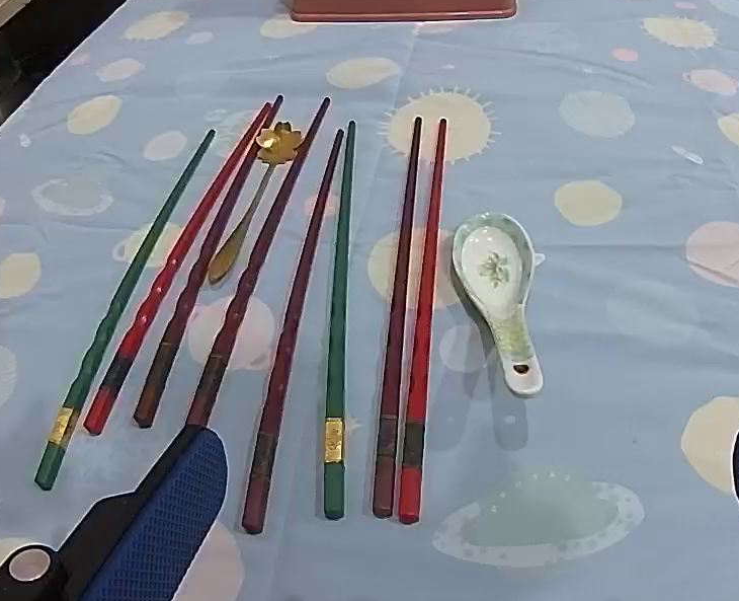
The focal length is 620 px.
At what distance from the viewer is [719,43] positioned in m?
0.409

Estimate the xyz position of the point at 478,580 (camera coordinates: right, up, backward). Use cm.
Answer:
(3.4, -9.7, -20.0)

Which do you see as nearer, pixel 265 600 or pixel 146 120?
pixel 265 600

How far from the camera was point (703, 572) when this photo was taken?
0.186 meters

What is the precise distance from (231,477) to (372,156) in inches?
7.76

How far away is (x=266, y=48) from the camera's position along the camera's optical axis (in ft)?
1.481

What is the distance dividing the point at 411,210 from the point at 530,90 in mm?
134

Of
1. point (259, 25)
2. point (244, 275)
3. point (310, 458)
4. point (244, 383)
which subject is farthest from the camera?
point (259, 25)

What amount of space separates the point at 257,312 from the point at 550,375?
0.439ft

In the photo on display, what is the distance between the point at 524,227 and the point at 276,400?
14.6 cm

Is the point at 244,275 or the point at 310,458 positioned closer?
the point at 310,458

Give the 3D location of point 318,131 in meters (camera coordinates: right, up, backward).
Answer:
(-0.033, 0.101, -0.372)

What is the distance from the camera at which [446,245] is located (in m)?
0.302

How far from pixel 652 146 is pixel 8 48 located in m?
0.714

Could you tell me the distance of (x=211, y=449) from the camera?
0.114 meters

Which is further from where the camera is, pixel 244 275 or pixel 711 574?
pixel 244 275

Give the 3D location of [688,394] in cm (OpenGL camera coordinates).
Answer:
(12.9, -4.1, -23.2)

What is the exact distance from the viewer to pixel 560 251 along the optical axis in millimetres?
289

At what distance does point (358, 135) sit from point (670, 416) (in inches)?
9.29

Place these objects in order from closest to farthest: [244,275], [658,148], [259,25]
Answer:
[244,275], [658,148], [259,25]

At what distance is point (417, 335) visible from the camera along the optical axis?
264 millimetres

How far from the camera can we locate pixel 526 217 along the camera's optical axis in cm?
30.6

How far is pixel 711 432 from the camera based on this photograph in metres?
0.219
